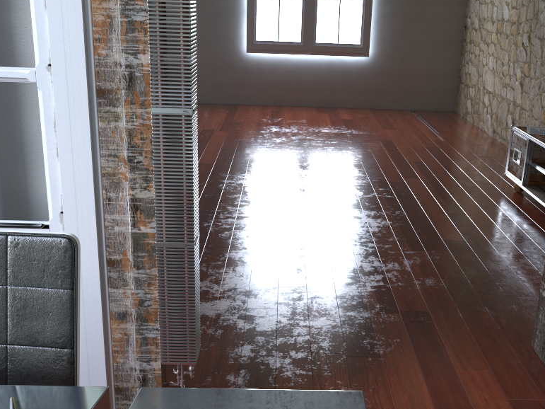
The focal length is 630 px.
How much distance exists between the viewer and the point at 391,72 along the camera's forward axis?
8153 mm

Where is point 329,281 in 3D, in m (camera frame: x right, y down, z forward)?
(0.30, 0.40, 3.24)

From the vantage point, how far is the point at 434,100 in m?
8.26

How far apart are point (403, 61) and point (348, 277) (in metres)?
5.48

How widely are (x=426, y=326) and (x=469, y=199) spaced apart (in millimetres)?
2055

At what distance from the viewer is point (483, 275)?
333 cm

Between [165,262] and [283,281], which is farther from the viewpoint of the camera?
[283,281]

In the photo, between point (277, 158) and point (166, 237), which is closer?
point (166, 237)

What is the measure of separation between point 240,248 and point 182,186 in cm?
186

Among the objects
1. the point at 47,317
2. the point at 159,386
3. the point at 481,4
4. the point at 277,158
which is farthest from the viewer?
the point at 481,4

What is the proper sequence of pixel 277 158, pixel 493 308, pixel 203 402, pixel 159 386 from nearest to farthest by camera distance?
pixel 203 402 < pixel 159 386 < pixel 493 308 < pixel 277 158

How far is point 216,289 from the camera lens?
312cm

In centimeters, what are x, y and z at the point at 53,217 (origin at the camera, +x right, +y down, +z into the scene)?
(-64, 4, 188)

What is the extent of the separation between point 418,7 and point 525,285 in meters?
5.53

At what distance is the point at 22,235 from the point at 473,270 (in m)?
2.66

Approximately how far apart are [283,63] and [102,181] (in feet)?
21.6

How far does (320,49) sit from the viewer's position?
26.1ft

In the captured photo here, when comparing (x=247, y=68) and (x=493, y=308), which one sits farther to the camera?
(x=247, y=68)

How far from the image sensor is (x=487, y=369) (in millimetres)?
2486

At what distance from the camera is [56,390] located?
1.23 m

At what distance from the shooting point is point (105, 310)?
1.97 m

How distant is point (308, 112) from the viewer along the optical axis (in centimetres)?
787

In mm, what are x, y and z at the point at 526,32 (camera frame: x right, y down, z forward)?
(2426, -1639, 5847)
